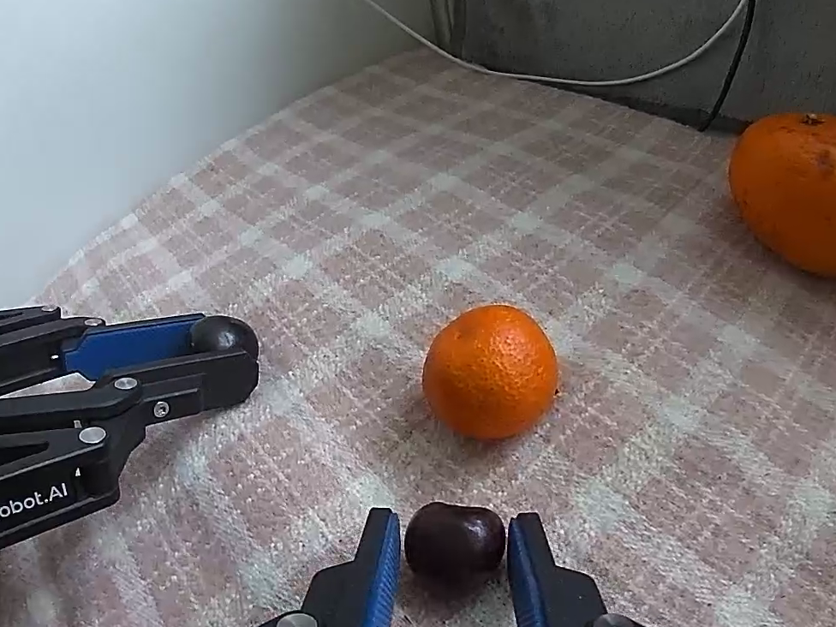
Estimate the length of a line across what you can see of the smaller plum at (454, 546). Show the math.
Actual size: about 1.8 cm
Opposite edges: (450, 582), (459, 505)
Size in pixels = sqrt((459 - 450)^2 + (582 - 505)^2) = 78 px
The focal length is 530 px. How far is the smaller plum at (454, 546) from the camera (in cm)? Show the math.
Distance from the camera = focal length * actual size / size in pixels = 530 * 1.8 / 78 = 12.2 cm
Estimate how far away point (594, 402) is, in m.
0.15
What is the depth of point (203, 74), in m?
0.26
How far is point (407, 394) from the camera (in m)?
0.16
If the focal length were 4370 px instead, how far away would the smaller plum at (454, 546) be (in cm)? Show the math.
Distance from the camera = focal length * actual size / size in pixels = 4370 * 1.8 / 78 = 100.8 cm
